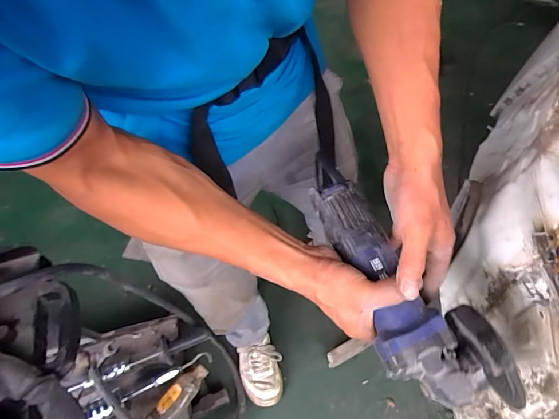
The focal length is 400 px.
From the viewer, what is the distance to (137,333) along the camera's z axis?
1.138 metres

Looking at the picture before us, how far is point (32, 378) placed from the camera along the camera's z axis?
0.536 meters

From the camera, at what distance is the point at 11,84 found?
10.00 inches

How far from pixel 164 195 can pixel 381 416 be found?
958mm

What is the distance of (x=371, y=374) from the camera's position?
111.7 centimetres

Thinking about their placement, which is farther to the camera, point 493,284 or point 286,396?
point 286,396

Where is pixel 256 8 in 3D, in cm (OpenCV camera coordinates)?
(-1.7, -16.5, 33.4)

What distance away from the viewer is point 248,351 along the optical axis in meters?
1.090

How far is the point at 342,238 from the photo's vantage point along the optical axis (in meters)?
0.422

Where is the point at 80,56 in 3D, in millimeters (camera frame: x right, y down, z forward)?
(-121, -94, 263)

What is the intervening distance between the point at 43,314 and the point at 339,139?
544mm

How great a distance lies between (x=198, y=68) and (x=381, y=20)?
0.567 feet

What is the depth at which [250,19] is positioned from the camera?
0.344 meters

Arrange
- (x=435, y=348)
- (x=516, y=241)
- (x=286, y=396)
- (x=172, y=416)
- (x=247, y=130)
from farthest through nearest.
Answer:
(x=286, y=396) → (x=172, y=416) → (x=247, y=130) → (x=516, y=241) → (x=435, y=348)

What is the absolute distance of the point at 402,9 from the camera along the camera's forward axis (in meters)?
0.351

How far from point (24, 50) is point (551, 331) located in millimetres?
499

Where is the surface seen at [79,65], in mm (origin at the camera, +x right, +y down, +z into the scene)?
(-124, -91, 269)

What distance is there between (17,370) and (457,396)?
1.719 ft

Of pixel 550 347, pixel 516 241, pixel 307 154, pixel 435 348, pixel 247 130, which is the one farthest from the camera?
pixel 307 154

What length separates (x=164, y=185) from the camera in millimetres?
382

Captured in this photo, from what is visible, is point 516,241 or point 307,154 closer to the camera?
point 516,241

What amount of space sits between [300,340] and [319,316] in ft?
0.290

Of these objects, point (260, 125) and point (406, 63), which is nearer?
point (406, 63)
